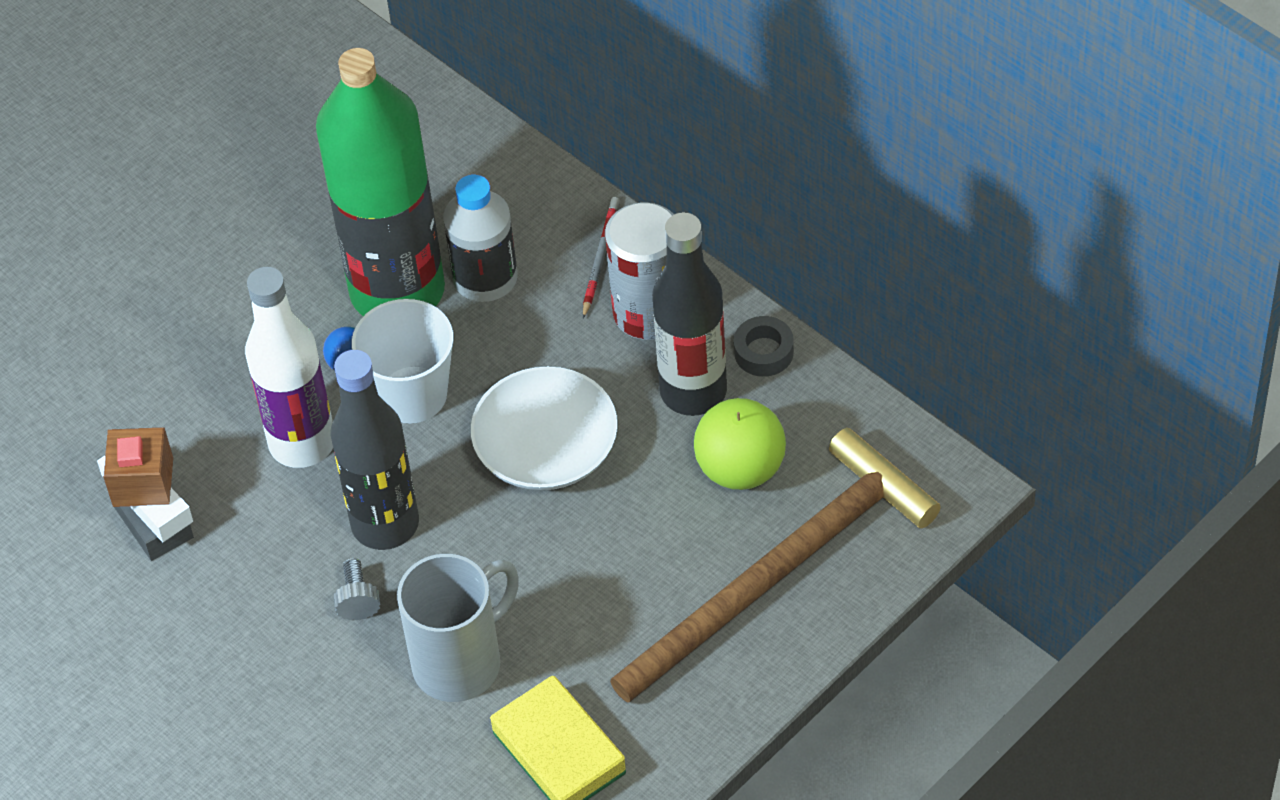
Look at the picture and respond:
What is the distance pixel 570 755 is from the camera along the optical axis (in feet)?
9.068

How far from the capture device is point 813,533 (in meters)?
2.880

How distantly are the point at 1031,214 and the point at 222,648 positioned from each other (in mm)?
931

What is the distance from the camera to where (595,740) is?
2.771 meters

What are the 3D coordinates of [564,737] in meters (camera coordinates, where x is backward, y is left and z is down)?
(-2.774, 0.062, 0.276)

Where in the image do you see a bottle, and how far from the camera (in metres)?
(379, 188), 2.902 metres

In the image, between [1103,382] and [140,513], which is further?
[1103,382]

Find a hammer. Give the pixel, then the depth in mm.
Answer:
[784, 558], 2867 mm

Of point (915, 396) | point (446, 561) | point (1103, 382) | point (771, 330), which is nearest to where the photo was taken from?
point (446, 561)

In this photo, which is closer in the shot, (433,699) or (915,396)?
(433,699)

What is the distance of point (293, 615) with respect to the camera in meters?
2.888

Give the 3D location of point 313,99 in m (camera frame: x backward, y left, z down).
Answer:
(-3.221, 0.310, -0.286)

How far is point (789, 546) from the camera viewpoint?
9.424 feet

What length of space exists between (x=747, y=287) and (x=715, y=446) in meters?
0.228

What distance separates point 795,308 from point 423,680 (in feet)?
3.536

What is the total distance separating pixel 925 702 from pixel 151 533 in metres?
1.217

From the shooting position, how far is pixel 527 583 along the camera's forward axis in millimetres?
2894

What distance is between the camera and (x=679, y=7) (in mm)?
3535

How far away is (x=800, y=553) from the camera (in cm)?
287.3
